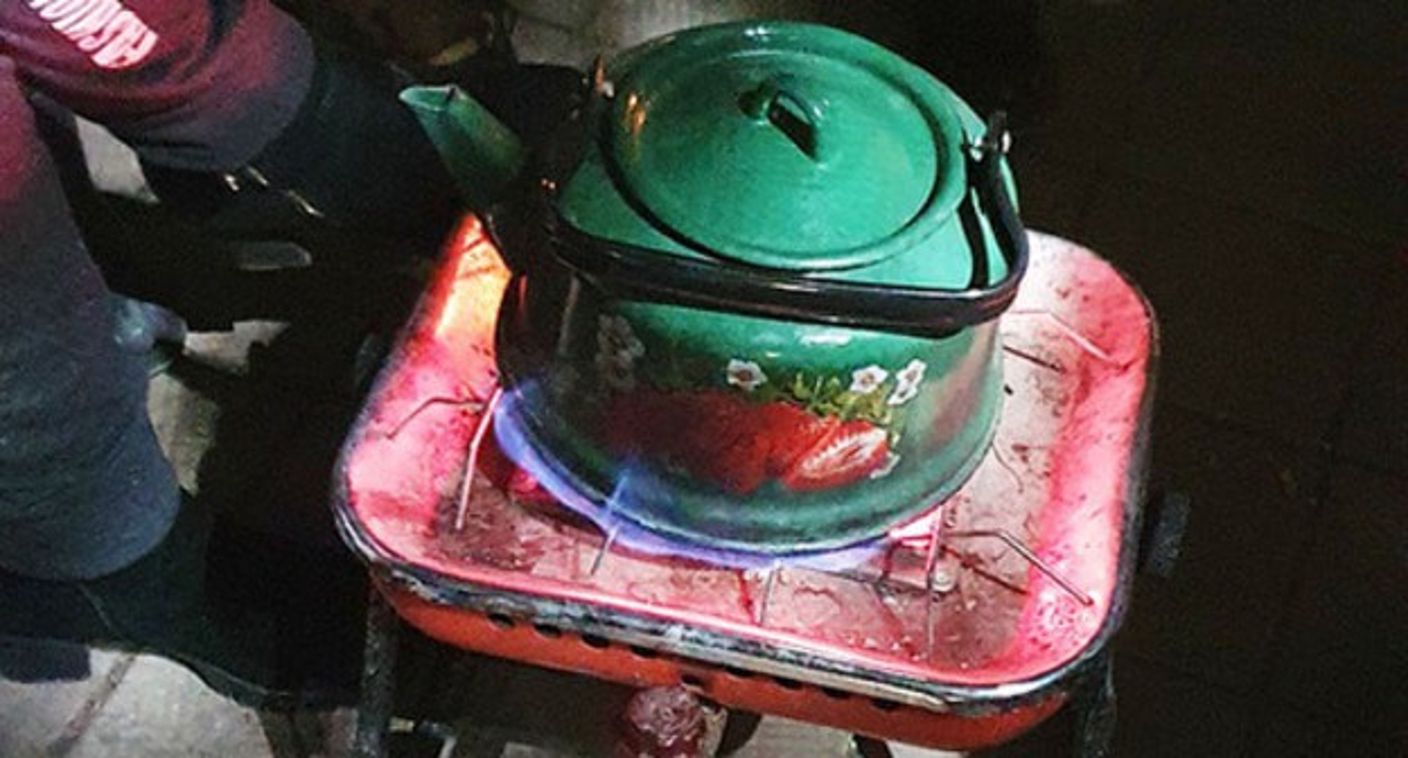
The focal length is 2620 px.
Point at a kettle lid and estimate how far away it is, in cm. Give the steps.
Location: (784, 145)
Edges: (608, 118), (960, 172)
Apparent size = sqrt((960 - 608)^2 + (172 - 118)^2) = 356 px
Actual size: about 14.3 cm
Distance = focal length * actual size / apparent size = 2620 * 14.3 / 356 = 105.2 cm
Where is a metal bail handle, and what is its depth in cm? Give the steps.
Location: (772, 280)
Edges: (493, 222), (1021, 276)
Apparent size = sqrt((1021 - 493)^2 + (276 - 222)^2) = 531 px
Actual size: about 20.8 cm
Distance = focal length * actual size / apparent size = 2620 * 20.8 / 531 = 102.6 cm
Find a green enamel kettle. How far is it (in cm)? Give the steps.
Location: (752, 285)
Edges: (409, 100), (1000, 389)
Apparent size = sqrt((1000 - 409)^2 + (389 - 100)^2) = 658 px
Actual size: about 26.8 cm
Distance = focal length * actual size / apparent size = 2620 * 26.8 / 658 = 106.7 cm
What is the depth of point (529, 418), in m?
1.15
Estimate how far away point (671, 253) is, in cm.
103.1
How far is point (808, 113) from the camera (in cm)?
104.1
